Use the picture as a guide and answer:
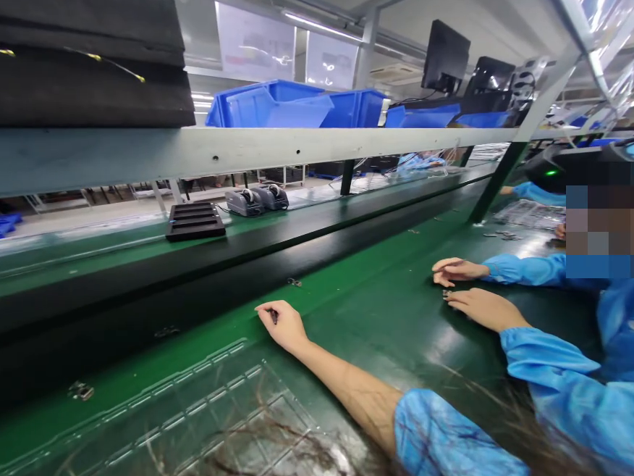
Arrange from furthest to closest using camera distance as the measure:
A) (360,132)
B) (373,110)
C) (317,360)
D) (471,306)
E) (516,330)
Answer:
(373,110)
(471,306)
(516,330)
(317,360)
(360,132)

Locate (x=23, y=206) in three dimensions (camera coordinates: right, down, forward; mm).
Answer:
(-4639, -661, 2860)

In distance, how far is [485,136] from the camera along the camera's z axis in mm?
705

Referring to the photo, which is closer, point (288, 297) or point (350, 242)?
point (288, 297)

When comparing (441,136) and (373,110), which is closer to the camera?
(441,136)

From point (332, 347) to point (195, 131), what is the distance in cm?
47.2

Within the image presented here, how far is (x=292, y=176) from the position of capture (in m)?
4.121

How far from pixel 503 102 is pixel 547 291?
0.948 m

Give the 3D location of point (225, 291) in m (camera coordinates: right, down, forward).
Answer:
(-0.237, 0.184, 0.558)

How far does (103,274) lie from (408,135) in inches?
35.15

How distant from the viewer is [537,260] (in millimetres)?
699

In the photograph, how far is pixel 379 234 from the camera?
987 mm

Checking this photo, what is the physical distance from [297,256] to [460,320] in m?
0.455

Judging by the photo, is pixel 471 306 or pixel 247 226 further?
pixel 247 226

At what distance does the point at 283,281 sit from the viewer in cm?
62.4

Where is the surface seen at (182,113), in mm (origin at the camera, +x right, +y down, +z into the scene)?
(-85, -106, 131)

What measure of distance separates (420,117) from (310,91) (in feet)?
0.981

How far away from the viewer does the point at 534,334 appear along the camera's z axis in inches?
17.17

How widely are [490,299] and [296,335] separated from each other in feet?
1.341

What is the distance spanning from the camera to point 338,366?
359 millimetres

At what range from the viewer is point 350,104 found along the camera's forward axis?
688 mm

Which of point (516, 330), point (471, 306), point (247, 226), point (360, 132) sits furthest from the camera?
point (247, 226)

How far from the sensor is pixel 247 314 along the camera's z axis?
49.7cm
